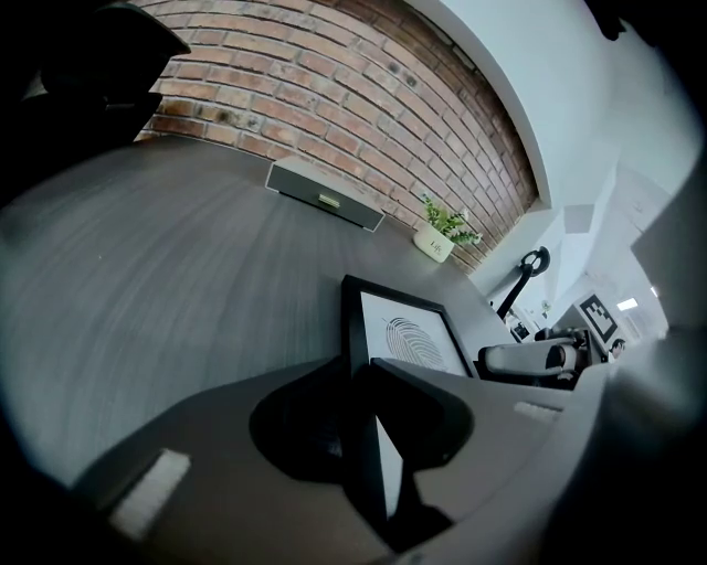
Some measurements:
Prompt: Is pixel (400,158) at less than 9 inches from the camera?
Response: no

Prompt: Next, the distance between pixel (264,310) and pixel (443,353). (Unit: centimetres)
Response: 16.7 centimetres

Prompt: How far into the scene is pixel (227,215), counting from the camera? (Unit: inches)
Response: 6.3 inches

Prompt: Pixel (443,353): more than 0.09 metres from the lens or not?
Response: yes

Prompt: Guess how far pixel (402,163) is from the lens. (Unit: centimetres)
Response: 50.3 centimetres

